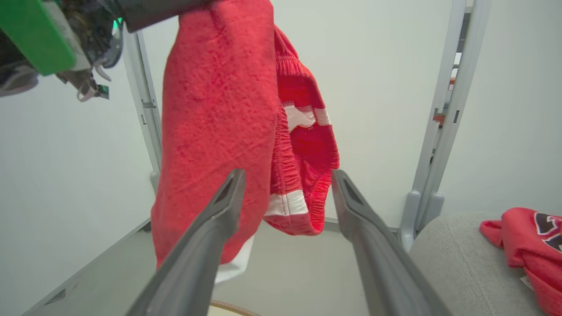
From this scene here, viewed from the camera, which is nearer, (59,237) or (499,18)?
(499,18)

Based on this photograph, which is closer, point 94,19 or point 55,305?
point 94,19

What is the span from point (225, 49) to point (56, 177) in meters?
0.649

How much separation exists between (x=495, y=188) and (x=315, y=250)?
0.560 meters

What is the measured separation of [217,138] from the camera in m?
0.137

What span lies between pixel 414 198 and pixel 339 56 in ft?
1.574

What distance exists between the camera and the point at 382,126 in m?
0.621

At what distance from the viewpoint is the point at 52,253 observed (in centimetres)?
51.0

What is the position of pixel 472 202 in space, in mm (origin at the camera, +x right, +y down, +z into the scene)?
(566, 134, 623)

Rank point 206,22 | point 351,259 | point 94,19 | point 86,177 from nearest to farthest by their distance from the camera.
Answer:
point 94,19, point 206,22, point 86,177, point 351,259

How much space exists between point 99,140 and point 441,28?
37.26 inches

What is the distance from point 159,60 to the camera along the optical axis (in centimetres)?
73.0

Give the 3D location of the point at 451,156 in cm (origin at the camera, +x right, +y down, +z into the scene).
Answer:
(47.8, -0.5, 59.7)

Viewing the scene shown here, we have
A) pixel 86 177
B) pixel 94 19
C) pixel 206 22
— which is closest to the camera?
pixel 94 19

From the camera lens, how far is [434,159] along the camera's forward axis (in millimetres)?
616

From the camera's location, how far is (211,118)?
137 mm

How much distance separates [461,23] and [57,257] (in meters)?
1.159

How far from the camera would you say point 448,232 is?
37.8 cm

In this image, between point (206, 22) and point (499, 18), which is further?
point (499, 18)

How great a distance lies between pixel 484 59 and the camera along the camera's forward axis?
1.633 ft

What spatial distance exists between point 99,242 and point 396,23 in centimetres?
102.3

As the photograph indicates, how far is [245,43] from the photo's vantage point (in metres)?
0.135

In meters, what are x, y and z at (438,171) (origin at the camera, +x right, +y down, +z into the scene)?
(0.460, 0.041, 0.622)
